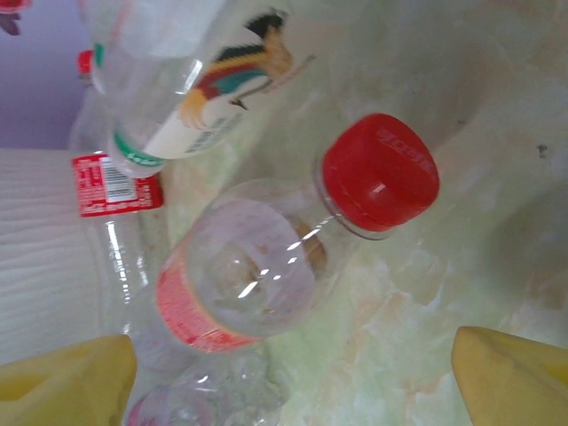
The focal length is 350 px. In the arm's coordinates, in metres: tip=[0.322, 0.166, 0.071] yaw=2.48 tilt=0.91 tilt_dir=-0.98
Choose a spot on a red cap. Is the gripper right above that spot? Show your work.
Red cap: pixel (382, 179)
Where the gripper would land: (412, 290)
Offset right in the picture ≈ 0.016 m (as if seen from straight overhead; perspective puts the point's pixel left of the landing spot)
Offset up in the picture ≈ 0.045 m
Picture right, in the arm's axes = (cos(yaw), sin(yaw)) = (cos(2.48), sin(2.48)) = (-0.789, 0.614)
Picture up, in the arm's axes = (-sin(yaw), cos(yaw)) = (-0.614, -0.789)
Move = offset right × picture right + offset up × picture up = 0.016 × (-0.789, 0.614) + 0.045 × (-0.614, -0.789) = (-0.040, -0.026) m
Goal = tip + move = (0.322, 0.166) + (-0.040, -0.026) = (0.282, 0.140) m
Distance to move = √((-0.040)² + (-0.026)²) = 0.048 m
Lined up (within 0.02 m)? 0.048 ≥ 0.02, so no
